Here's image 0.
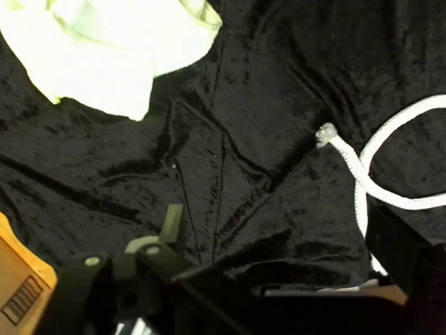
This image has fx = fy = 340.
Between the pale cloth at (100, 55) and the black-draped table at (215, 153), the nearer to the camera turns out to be the pale cloth.
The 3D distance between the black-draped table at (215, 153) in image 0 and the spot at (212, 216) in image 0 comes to 0.10 m.
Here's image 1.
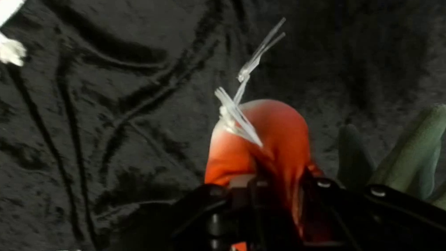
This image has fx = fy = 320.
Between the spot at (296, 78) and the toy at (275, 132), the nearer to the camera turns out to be the toy at (275, 132).
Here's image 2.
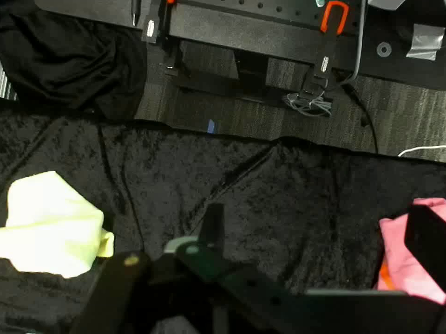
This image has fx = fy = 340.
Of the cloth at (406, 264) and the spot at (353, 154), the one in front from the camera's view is the cloth at (406, 264).
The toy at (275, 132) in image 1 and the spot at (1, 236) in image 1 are 0.47 m apart.
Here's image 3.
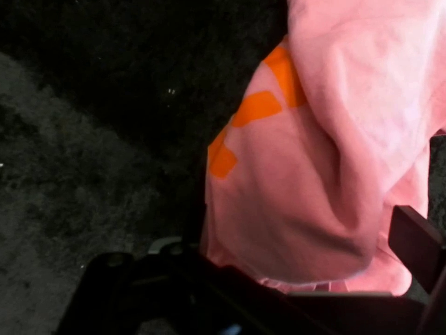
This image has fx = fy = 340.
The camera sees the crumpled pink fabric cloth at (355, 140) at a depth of 0.14 m.
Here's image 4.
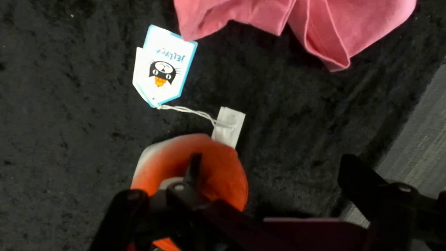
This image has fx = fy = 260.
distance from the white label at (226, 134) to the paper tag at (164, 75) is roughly 0.07 m
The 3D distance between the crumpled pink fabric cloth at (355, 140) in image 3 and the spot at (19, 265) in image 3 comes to 0.18 m.
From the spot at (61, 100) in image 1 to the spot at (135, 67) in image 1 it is 0.09 m.
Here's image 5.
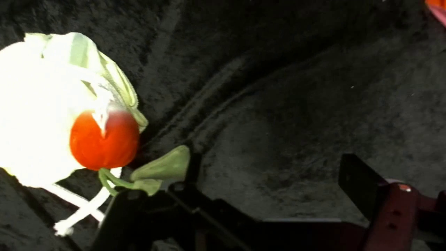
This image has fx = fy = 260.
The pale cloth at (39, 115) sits 0.29 m from the camera.
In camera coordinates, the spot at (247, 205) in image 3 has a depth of 0.16 m.
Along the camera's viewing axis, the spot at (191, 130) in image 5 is 0.34 m out.
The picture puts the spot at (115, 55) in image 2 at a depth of 1.39 m.
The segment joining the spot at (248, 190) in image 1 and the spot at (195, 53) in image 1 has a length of 0.19 m.
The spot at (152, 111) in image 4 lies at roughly 0.20 m from the camera.
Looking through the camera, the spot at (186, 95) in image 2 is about 1.39 m away.
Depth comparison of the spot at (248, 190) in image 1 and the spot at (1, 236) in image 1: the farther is the spot at (1, 236) in image 1.
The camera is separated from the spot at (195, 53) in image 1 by 0.29 m.
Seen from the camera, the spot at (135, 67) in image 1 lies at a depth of 0.30 m.
